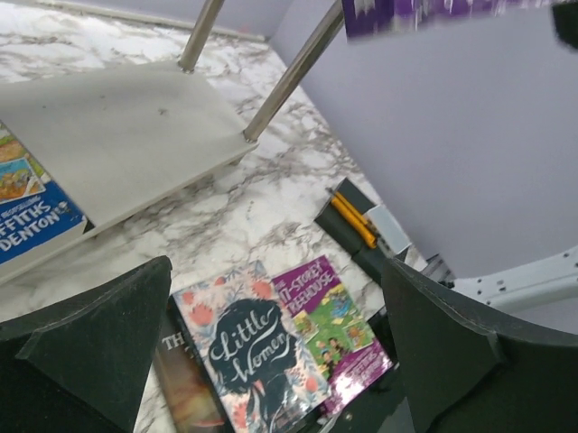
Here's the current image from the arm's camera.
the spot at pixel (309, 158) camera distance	78 cm
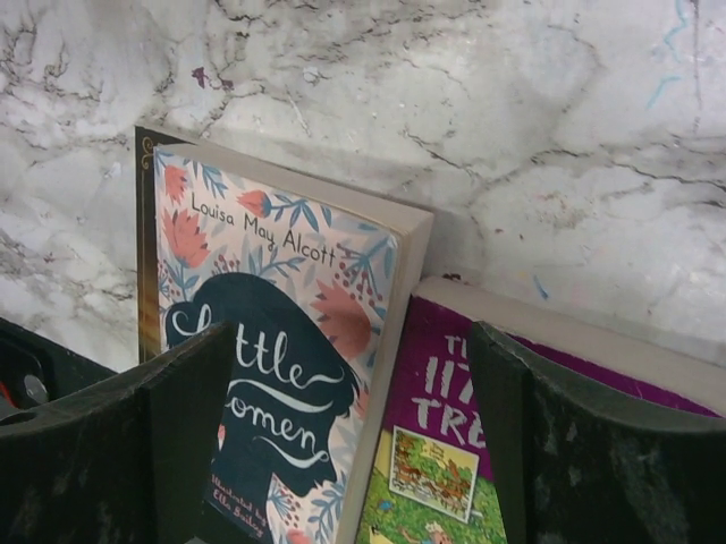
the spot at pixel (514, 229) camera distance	17 cm
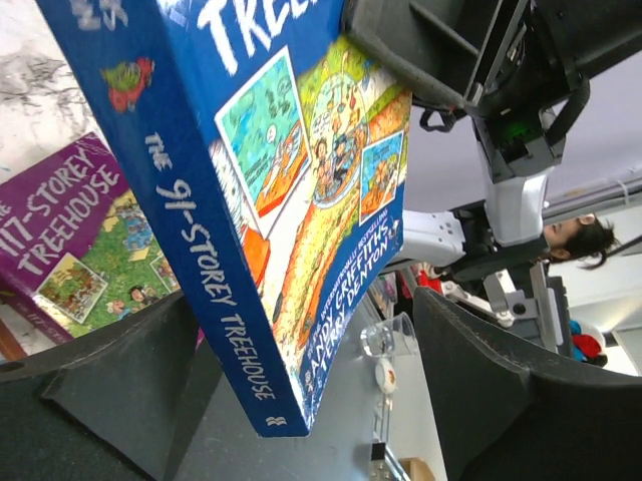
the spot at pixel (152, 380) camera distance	11 cm
